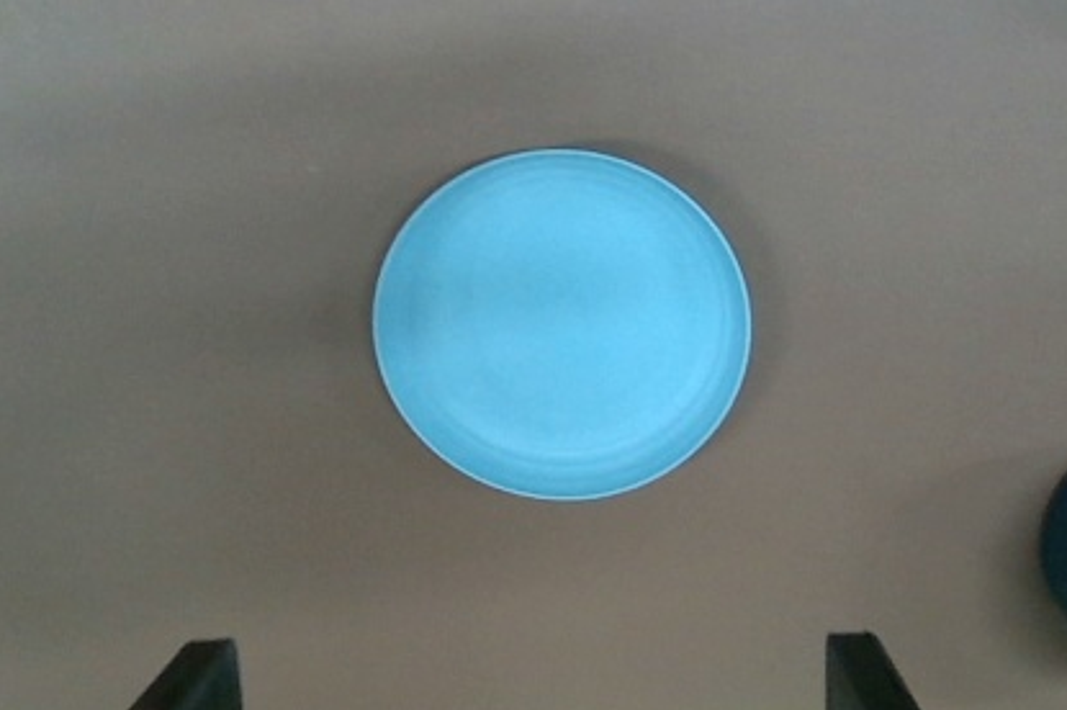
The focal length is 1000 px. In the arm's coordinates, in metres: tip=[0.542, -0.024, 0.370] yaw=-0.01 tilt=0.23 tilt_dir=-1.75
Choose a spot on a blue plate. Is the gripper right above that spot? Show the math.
Blue plate: pixel (559, 302)
Going straight down, the gripper lands at: (602, 162)
Offset right in the picture ≈ -0.024 m
Offset up in the picture ≈ -0.078 m
Picture right, in the arm's axes = (cos(yaw), sin(yaw)) = (cos(-0.01), sin(-0.01)) = (1.000, -0.010)
Picture up, in the arm's axes = (-sin(yaw), cos(yaw)) = (0.010, 1.000)
Move = offset right * picture right + offset up * picture up = -0.024 * (1.000, -0.010) + (-0.078) * (0.010, 1.000) = (-0.025, -0.078) m
Goal = tip + move = (0.542, -0.024) + (-0.025, -0.078) = (0.517, -0.102) m
Distance to move = sqrt((-0.025)^2 + (-0.078)^2) = 0.082 m
Lined up (within 0.02 m)? 0.082 >= 0.02, so no
